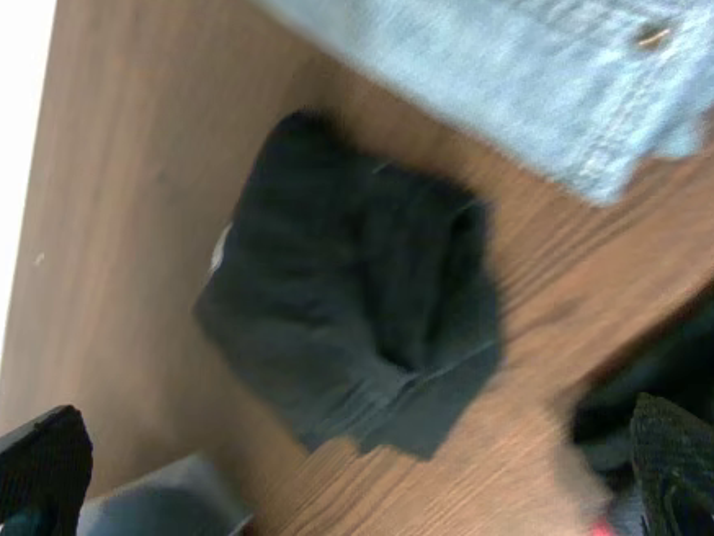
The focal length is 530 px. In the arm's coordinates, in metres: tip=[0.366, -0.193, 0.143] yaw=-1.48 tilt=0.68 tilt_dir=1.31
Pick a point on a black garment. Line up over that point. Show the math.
Black garment: at (347, 308)
Going straight down, the gripper lands at: (568, 264)
Error right in the image ≈ -0.086 m
Error up in the image ≈ -0.026 m
Image right, in the arm's axes = (cos(yaw), sin(yaw)) = (cos(-1.48), sin(-1.48)) = (0.091, -0.996)
Image up, in the arm's axes = (-sin(yaw), cos(yaw)) = (0.996, 0.091)
Move = error right × image right + error up × image up = -0.086 × (0.091, -0.996) + (-0.026) × (0.996, 0.091) = (-0.034, 0.083) m
Target = tip + move = (0.366, -0.193) + (-0.034, 0.083) = (0.332, -0.110) m
Distance to move = √((-0.034)² + 0.083²) = 0.090 m
Lined up already (within 0.02 m)? 0.090 ≥ 0.02, so no
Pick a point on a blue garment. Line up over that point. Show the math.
Blue garment: at (571, 51)
Going straight down, the gripper lands at: (568, 264)
Error right in the image ≈ 0.004 m
Error up in the image ≈ 0.077 m
Image right, in the arm's axes = (cos(yaw), sin(yaw)) = (cos(-1.48), sin(-1.48)) = (0.091, -0.996)
Image up, in the arm's axes = (-sin(yaw), cos(yaw)) = (0.996, 0.091)
Move = error right × image right + error up × image up = 0.004 × (0.091, -0.996) + 0.077 × (0.996, 0.091) = (0.077, 0.003) m
Target = tip + move = (0.366, -0.193) + (0.077, 0.003) = (0.443, -0.190) m
Distance to move = √(0.077² + 0.003²) = 0.077 m
Lined up already (within 0.02 m)? 0.077 ≥ 0.02, so no
